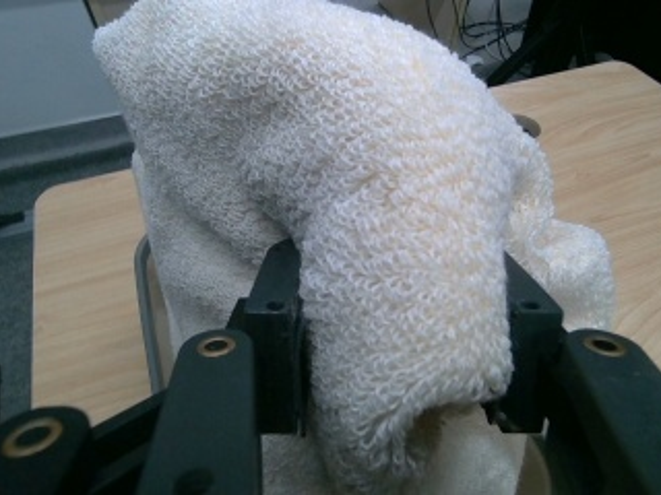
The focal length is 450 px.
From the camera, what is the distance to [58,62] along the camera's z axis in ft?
4.109

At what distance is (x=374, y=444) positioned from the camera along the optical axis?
7.1 centimetres

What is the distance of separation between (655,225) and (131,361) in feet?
1.685

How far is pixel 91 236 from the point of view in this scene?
431mm

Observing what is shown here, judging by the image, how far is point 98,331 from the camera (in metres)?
0.369

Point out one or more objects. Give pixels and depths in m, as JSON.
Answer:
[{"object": "terry towel", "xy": [362, 207], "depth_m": 0.076}]

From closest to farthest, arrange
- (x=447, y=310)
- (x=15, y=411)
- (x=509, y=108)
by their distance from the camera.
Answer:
(x=447, y=310) → (x=509, y=108) → (x=15, y=411)

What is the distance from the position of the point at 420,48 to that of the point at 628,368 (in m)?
0.066

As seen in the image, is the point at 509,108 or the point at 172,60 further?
the point at 509,108

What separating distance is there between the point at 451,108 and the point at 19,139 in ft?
5.270

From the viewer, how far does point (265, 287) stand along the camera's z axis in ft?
0.265

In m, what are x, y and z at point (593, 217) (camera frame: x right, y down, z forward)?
(0.273, -0.031, 0.459)

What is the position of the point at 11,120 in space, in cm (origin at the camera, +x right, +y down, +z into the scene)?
(-93.5, -37.3, 131.4)

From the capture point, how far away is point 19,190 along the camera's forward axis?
129.6cm

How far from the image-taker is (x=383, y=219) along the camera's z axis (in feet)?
0.243

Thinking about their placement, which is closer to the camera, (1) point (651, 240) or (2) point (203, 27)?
(2) point (203, 27)

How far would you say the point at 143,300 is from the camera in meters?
0.283

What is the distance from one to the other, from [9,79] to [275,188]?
1.514m
